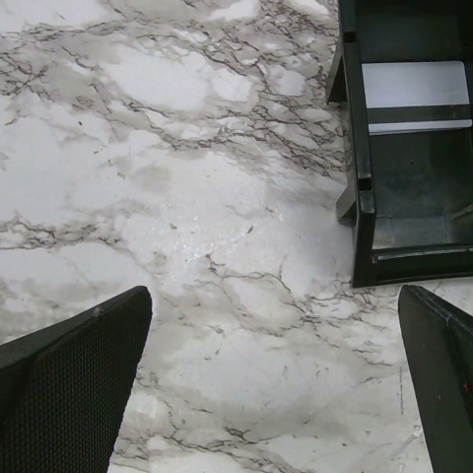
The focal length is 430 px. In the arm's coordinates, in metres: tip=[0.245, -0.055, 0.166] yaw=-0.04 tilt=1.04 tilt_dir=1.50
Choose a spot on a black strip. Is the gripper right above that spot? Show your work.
Black strip: pixel (432, 112)
Where the gripper would land: (273, 303)
Gap right in the picture ≈ 0.119 m
Gap up in the picture ≈ 0.141 m
Picture right, in the arm's axes = (cos(yaw), sin(yaw)) = (cos(-0.04), sin(-0.04)) = (0.999, -0.040)
Picture up, in the arm's axes = (-sin(yaw), cos(yaw)) = (0.040, 0.999)
Move = gap right * picture right + gap up * picture up = 0.119 * (0.999, -0.040) + 0.141 * (0.040, 0.999) = (0.125, 0.136) m
New position = tip + move = (0.245, -0.055) + (0.125, 0.136) = (0.370, 0.081) m
Distance to move = sqrt(0.125^2 + 0.136^2) = 0.185 m
Lined up (within 0.02 m)? 0.185 >= 0.02, so no
